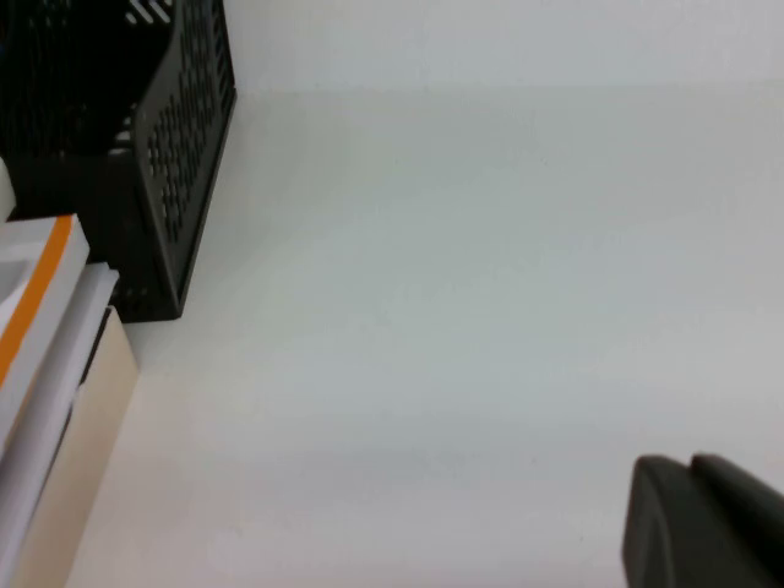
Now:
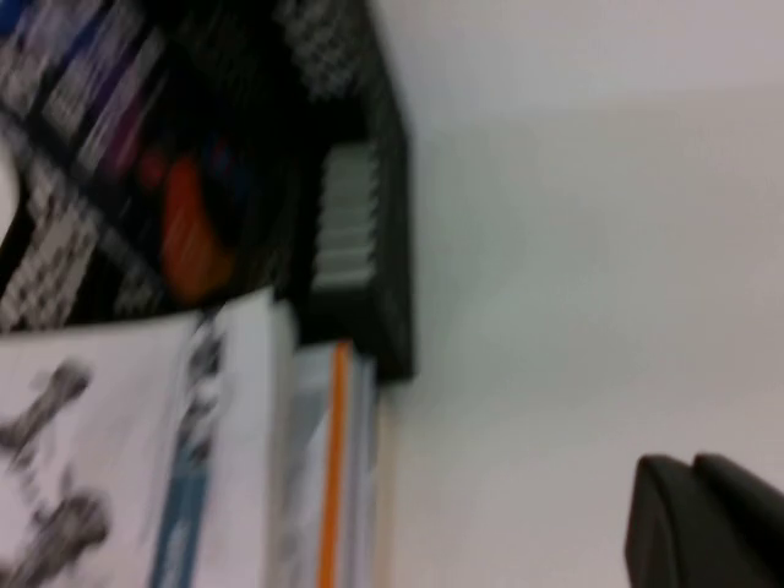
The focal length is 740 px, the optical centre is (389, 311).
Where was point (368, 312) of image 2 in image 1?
[107, 188]
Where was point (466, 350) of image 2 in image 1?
[243, 295]
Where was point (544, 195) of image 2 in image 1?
[355, 169]
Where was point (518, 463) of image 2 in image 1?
[287, 405]
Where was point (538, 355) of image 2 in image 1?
[328, 303]
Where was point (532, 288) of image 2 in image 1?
[330, 243]
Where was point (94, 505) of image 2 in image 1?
out of view
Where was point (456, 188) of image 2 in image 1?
[260, 156]
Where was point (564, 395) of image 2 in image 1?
[352, 339]
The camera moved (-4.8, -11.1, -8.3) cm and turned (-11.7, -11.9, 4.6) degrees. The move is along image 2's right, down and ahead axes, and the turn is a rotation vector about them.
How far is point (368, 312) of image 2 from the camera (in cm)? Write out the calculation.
In image 1: (107, 188)
Lens distortion: small
Corrected for the turn = (107, 188) rotated by (11.7, 11.9, -4.6) degrees = (248, 54)
Parallax in y = 54 - 312 = -258 px
Pixels from centre = 54 - 311 = -257 px
Depth = (focal length · move down - pixels from centre · move ahead) / parallax = (740 · (-11.1) - (-257) · (-8.3)) / (-258) = (-8214 - 2133.1) / (-258) = -10347.1 / (-258) = 40.1 cm
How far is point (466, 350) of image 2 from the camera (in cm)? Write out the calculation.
In image 1: (243, 295)
Lens distortion: small
Corrected for the turn = (243, 295) rotated by (11.7, 11.9, -4.6) degrees = (390, 148)
Parallax in y = 148 - 350 = -202 px
Pixels from centre = 148 - 311 = -163 px
Depth = (focal length · move down - pixels from centre · move ahead) / parallax = (740 · (-11.1) - (-163) · (-8.3)) / (-202) = (-8214 - 1352.9) / (-202) = -9566.9 / (-202) = 47.4 cm
